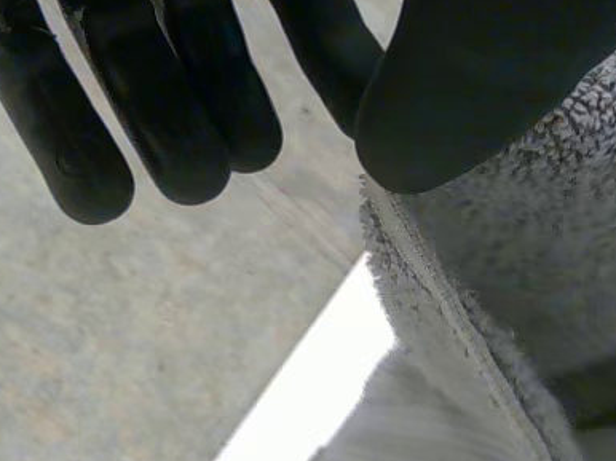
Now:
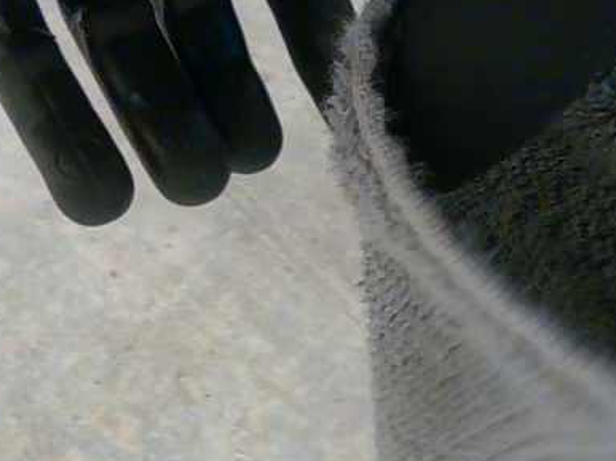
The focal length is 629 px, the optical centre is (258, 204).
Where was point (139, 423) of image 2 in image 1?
[71, 299]
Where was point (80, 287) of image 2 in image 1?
[5, 177]
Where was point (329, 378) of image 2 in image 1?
[242, 253]
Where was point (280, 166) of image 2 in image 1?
hidden
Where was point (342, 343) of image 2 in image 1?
[253, 222]
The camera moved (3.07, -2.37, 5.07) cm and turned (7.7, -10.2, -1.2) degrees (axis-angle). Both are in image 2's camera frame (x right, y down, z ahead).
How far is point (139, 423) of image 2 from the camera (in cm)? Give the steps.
Same point in image 1: (71, 299)
Lens distortion: small
Without the rotation = (71, 299) rotated by (-7.7, 10.2, 1.2) degrees = (182, 380)
Shift in x = 182 - 139 = 43 px
Pixels from centre = 182 - 258 = -76 px
Depth = (focal length * move right - pixels from centre * move ahead) / shift = (629 * 3.07 - (-76) * 5.07) / 43 = (1931.03 - (-385.32)) / 43 = 2316.35 / 43 = 53.9 cm
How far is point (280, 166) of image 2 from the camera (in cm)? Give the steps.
Same point in image 1: hidden, so can't triangulate
Estimated depth ~ 62.4 cm
